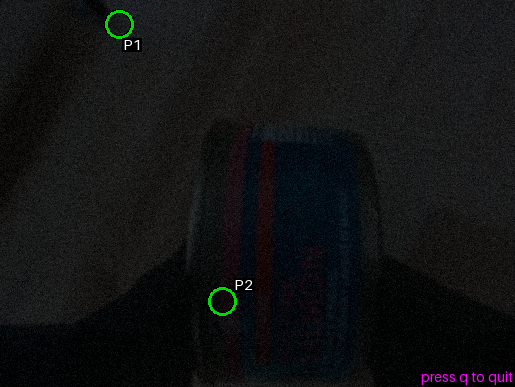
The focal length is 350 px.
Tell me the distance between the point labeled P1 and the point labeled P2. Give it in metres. Approx. 0.253 metres
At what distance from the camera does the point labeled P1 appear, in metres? Approx. 0.256 metres
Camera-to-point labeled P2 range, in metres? Approx. 0.079 metres
